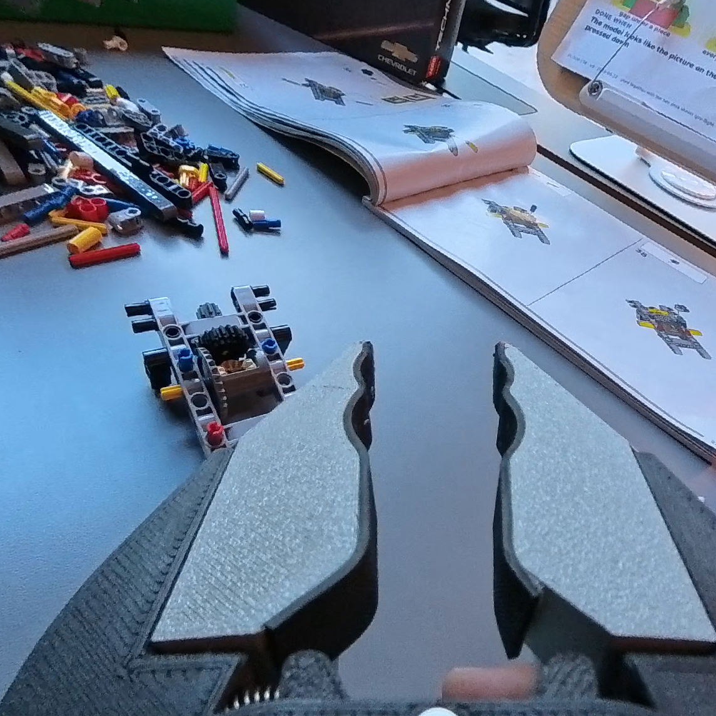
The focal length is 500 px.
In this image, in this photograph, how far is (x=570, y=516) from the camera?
74 mm

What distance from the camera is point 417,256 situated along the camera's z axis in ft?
1.065

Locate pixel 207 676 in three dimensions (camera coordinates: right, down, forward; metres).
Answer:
(-0.017, 0.037, 0.059)

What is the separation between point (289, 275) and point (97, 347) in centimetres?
10.0

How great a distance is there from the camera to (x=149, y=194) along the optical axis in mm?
297

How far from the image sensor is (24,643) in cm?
15.0

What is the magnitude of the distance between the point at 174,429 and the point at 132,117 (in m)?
0.239

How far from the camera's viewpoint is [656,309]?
0.319 m

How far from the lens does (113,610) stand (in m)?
0.069

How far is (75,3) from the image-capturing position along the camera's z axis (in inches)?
18.59

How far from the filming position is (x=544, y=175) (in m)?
0.441

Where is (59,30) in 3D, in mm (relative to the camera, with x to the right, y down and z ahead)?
(-228, -258, 468)

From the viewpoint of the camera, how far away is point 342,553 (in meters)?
0.073

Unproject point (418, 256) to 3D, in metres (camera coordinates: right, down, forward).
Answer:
(0.042, -0.063, 0.323)
